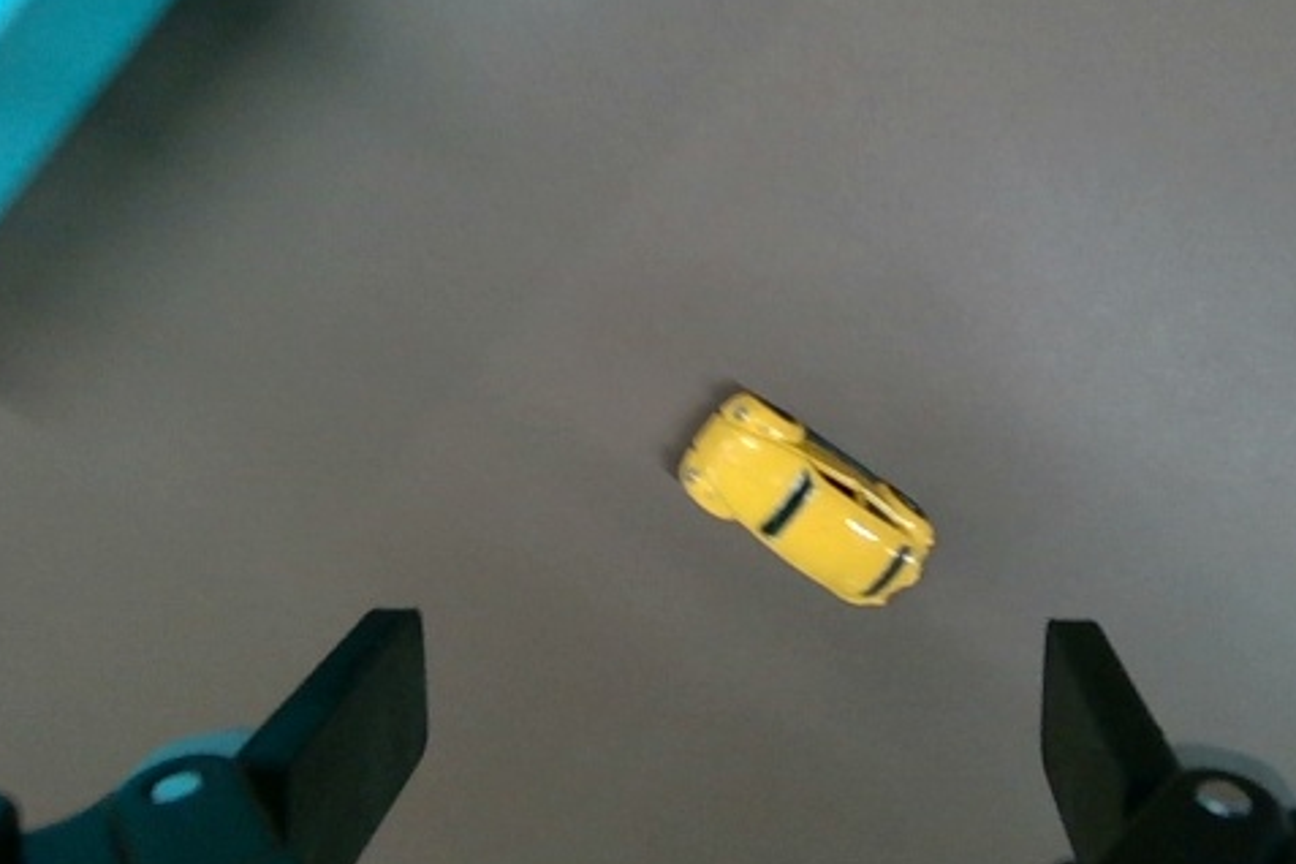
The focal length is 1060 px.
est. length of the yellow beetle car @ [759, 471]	11 cm.
